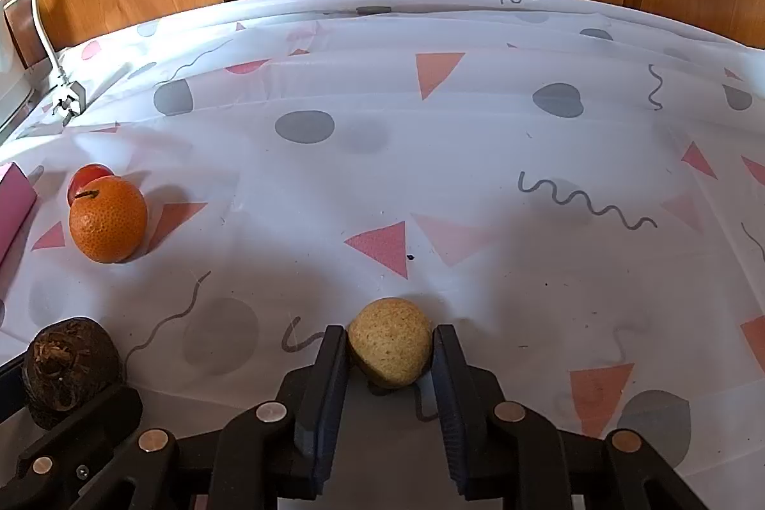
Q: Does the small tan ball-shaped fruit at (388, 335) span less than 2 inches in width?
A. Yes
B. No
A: A. Yes
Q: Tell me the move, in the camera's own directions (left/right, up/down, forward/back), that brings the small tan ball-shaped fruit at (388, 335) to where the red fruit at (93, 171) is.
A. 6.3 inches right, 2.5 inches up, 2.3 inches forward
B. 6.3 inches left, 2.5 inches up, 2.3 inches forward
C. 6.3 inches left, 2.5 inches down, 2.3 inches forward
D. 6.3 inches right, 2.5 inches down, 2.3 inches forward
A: B. 6.3 inches left, 2.5 inches up, 2.3 inches forward
